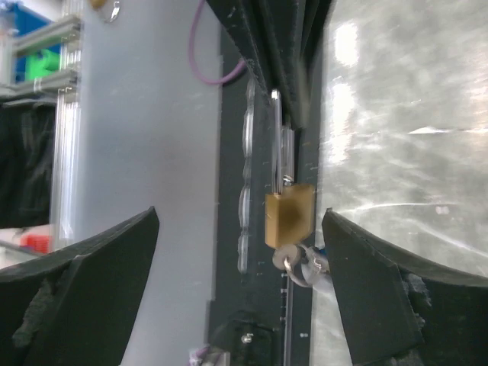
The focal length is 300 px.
the lock located at x=290, y=205 observed depth: 0.14 m
the lock located at x=290, y=205 L/R: right
